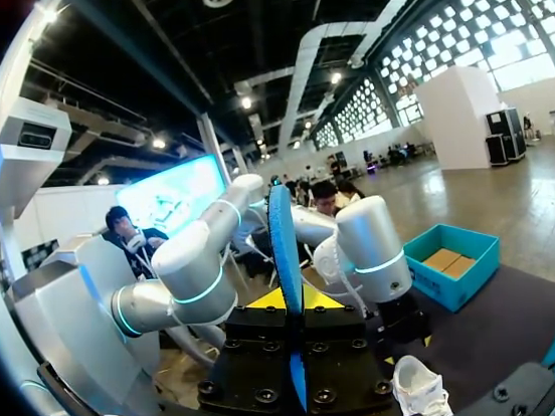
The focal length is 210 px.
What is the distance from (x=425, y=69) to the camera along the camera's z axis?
14.373ft

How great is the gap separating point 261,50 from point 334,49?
7.848 feet

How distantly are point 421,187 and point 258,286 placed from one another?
438.9 cm

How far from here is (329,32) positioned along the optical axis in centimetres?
423.7

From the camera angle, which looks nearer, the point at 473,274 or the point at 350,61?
the point at 473,274

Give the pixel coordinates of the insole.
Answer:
[285,252]

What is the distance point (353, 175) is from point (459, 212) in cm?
547.0

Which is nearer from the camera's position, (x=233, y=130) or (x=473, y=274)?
(x=473, y=274)

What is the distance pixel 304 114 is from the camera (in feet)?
24.71

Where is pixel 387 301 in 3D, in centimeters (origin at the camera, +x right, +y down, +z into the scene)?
(20.2, 17.7, 32.8)

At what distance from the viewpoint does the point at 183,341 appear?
4.348ft

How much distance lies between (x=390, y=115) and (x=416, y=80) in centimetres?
182.1

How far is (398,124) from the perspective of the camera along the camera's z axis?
6.54m

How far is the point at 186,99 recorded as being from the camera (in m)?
5.04

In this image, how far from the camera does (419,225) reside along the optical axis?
2717 millimetres

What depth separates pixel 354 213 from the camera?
1.110ft

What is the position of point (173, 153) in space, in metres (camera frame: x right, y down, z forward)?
(-3.532, -1.820, 6.354)

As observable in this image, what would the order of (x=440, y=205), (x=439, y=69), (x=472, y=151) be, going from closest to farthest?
(x=440, y=205), (x=472, y=151), (x=439, y=69)
